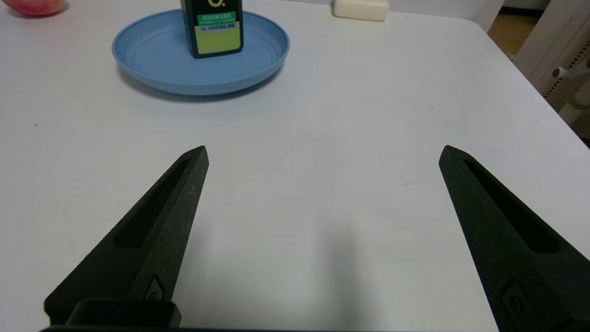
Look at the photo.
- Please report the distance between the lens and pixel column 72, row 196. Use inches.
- About 9.0 inches
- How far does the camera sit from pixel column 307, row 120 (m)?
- About 0.311 metres
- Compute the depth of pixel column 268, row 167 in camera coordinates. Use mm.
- About 263 millimetres
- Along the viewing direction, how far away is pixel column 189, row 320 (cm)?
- About 17.4 centimetres
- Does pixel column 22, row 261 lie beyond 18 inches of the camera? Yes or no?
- No
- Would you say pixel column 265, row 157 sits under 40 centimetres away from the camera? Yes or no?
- Yes
